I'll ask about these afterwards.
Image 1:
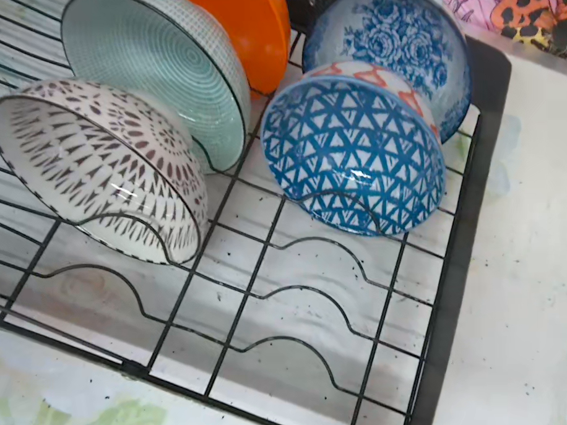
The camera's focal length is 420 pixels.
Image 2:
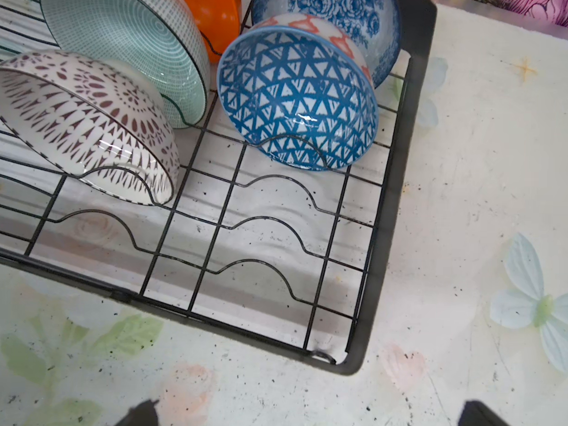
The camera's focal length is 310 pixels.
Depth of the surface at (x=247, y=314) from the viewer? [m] 0.251 m.
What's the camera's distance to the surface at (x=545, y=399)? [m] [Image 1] 0.258 m.
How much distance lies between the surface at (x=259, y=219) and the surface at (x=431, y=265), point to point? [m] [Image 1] 0.129 m.
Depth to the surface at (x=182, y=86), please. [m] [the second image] 0.278 m.
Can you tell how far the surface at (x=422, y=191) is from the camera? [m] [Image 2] 0.284 m.
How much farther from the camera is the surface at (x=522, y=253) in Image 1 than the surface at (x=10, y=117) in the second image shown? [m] 0.082 m.
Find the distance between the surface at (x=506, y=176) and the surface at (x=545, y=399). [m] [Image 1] 0.175 m.
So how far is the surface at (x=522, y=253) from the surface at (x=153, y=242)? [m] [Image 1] 0.280 m.
